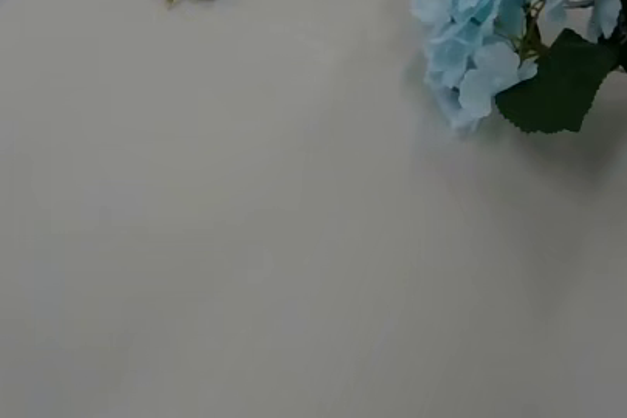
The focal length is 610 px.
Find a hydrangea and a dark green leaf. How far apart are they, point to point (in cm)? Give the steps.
Hydrangea: pixel (472, 22), depth ≈ 43.2 cm
Dark green leaf: pixel (564, 87), depth ≈ 41.0 cm
Offset in the image plane ≈ 7.7 cm
Depth offset = 43.2 - 41.0 = 2.2 cm
Distance = sqrt(offset in the image plane^2 + depth offset^2) = sqrt(7.7^2 + 2.2^2) = 8.0 cm
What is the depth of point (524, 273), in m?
0.416
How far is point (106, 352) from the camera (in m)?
0.361
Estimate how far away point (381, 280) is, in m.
0.402
